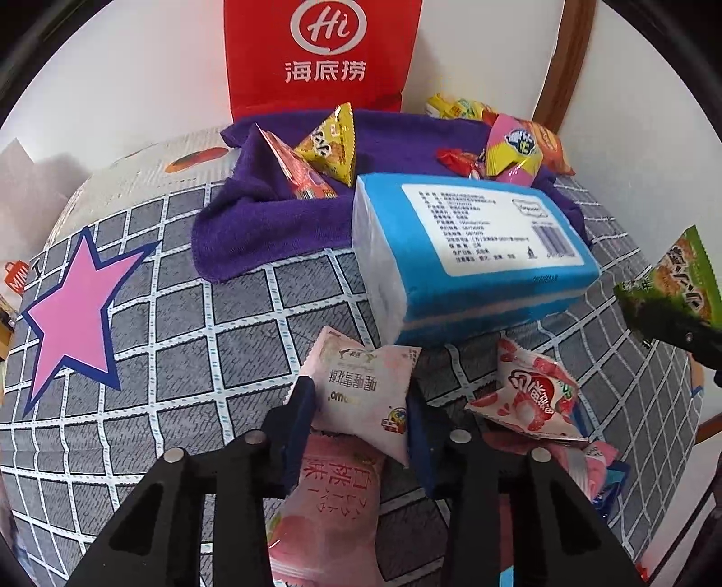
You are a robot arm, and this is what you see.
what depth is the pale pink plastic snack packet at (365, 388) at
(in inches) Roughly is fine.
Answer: 4 inches.
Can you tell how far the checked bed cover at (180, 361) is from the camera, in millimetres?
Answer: 133 millimetres.
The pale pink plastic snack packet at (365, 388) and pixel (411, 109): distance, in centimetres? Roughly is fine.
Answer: 52 centimetres.
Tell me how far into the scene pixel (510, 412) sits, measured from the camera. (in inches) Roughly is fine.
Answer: 5 inches.
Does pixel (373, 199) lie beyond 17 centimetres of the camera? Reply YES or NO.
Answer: NO.
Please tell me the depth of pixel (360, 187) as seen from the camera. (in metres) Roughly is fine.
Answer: 0.14 metres.
